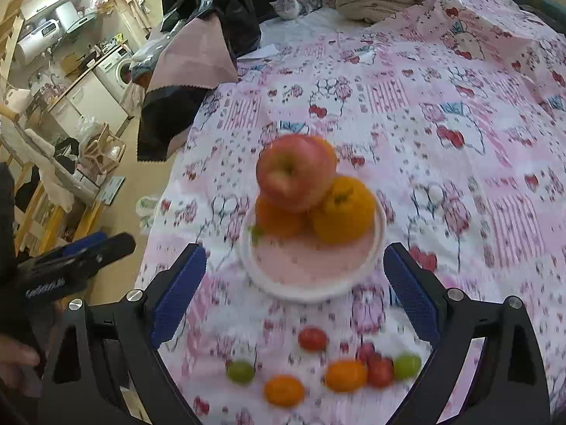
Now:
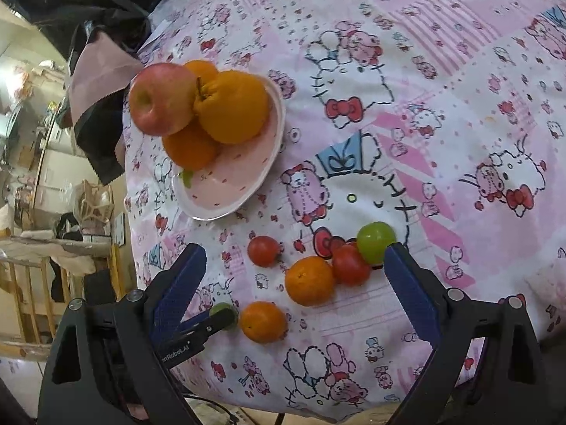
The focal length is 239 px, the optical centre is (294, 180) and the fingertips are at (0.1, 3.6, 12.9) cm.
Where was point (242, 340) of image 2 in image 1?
[247, 393]
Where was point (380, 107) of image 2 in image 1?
[448, 273]
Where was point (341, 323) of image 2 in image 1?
[352, 411]
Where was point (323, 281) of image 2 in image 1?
[355, 379]
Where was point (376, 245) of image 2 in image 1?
[408, 368]
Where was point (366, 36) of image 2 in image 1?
[463, 209]
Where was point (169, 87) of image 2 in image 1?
[317, 179]
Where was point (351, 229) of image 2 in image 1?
[391, 351]
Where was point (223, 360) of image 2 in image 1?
[215, 401]
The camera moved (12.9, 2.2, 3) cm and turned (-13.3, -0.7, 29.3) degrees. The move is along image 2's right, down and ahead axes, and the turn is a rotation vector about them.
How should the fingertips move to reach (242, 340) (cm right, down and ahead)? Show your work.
Match in image 1: (247, 393)
Lens distortion: too large to triangulate
Depth by eye ≈ 22.3 cm
Right of the camera ≈ -5.9 cm
Down from the camera ≈ 18.3 cm
From the fingertips = (right, down, depth) − fingertips = (-5.9, 18.3, 22.3) − (0.1, 3.6, 12.9) = (-6.0, 14.7, 9.4) cm
Would closing now pinch that exact spot? no
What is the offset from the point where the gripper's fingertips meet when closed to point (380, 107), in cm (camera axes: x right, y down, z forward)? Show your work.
Match in image 1: (448, 273)
Lens distortion: too large to triangulate
Depth by eye ≈ 20.8 cm
Right of the camera ≈ 8.1 cm
Down from the camera ≈ -6.9 cm
From the fingertips = (right, down, depth) − fingertips = (8.1, -6.9, 20.8) − (0.1, 3.6, 12.9) = (8.0, -10.5, 7.9) cm
Would closing now pinch that exact spot? no
